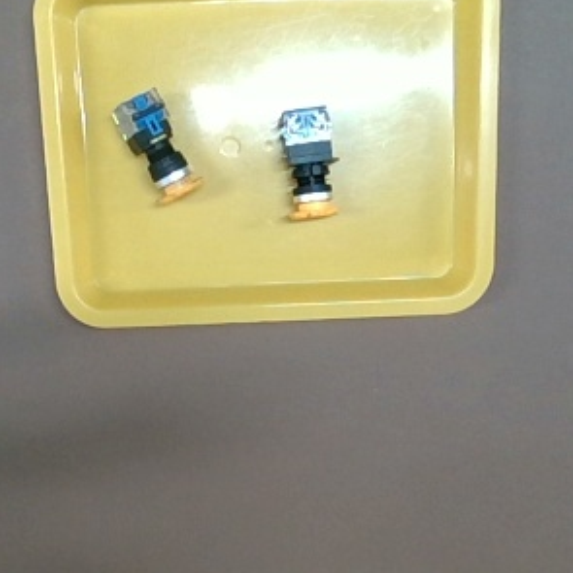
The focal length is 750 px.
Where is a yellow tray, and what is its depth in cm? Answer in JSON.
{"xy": [377, 33], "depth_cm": 55.6}
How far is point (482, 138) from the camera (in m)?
0.550
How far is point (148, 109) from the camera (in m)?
0.538
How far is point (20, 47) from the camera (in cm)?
56.1
